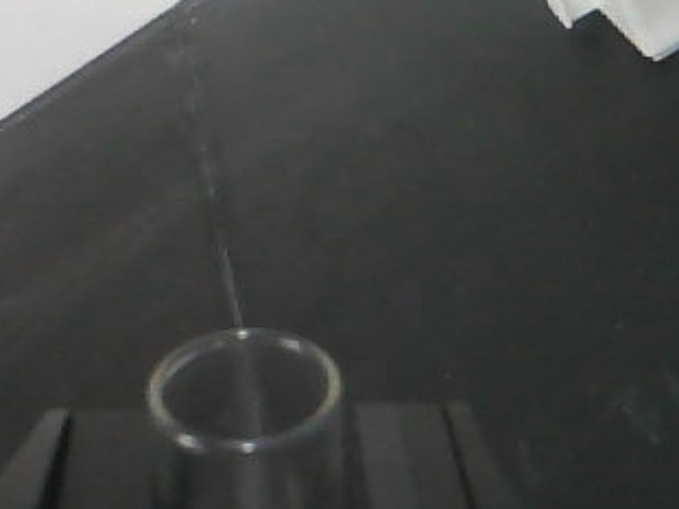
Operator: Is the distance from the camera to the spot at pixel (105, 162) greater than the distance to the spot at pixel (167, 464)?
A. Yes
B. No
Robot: A
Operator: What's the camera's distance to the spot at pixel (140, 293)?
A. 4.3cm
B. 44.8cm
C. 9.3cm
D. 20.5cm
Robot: B
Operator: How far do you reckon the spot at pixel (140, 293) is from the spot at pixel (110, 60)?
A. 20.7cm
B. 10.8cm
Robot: A
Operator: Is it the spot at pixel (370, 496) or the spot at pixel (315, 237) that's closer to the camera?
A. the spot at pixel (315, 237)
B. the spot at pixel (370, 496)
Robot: B
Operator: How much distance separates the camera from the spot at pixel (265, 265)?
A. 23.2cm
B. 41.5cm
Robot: B
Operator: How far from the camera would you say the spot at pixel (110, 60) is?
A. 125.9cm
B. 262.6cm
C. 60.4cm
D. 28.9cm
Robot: C
